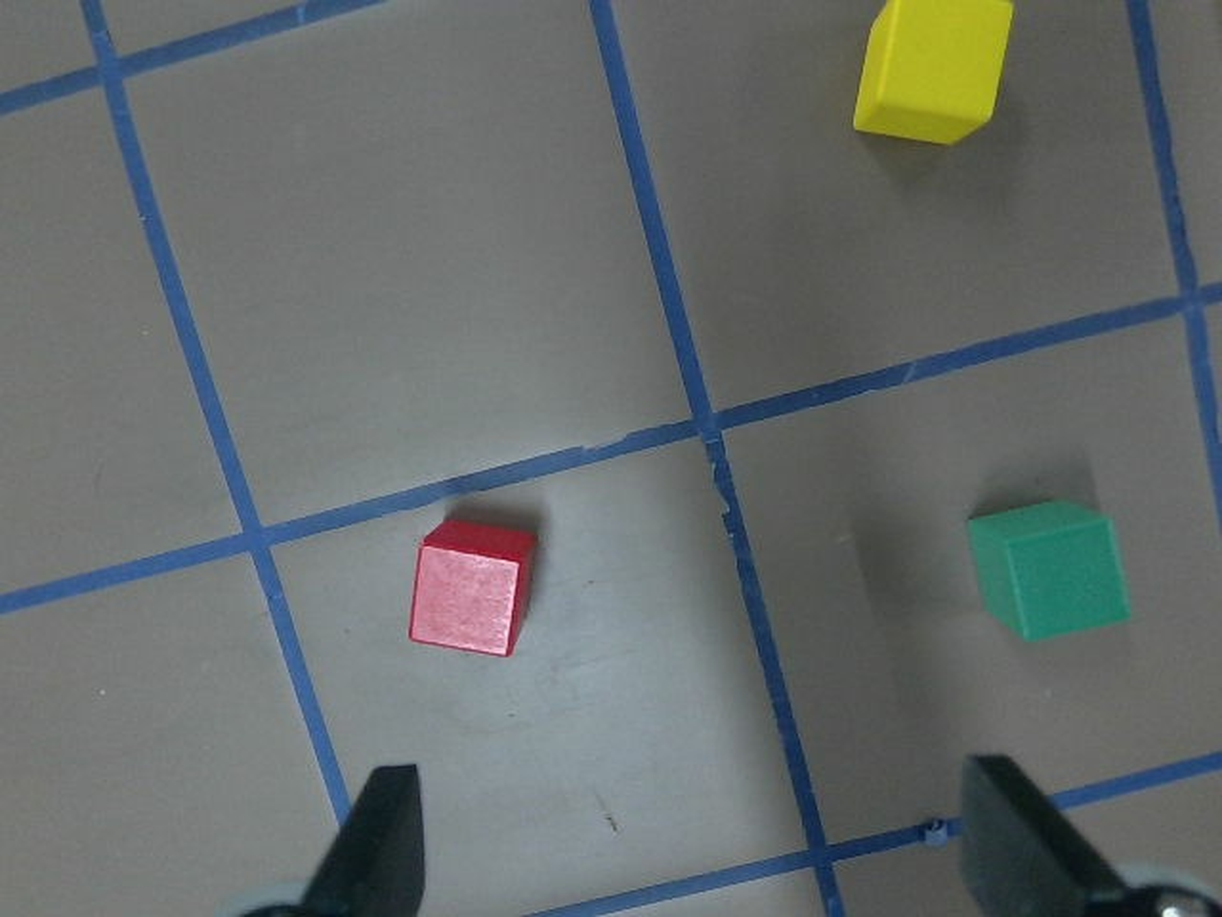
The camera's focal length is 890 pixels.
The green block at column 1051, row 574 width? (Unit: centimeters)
6.3 cm
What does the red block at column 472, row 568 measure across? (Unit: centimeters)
5.0 cm
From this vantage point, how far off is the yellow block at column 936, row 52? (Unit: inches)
14.5 in
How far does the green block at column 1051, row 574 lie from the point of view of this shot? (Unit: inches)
15.4 in
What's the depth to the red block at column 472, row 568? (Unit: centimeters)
39.9 cm
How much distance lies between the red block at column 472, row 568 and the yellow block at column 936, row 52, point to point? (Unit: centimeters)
29.6 cm
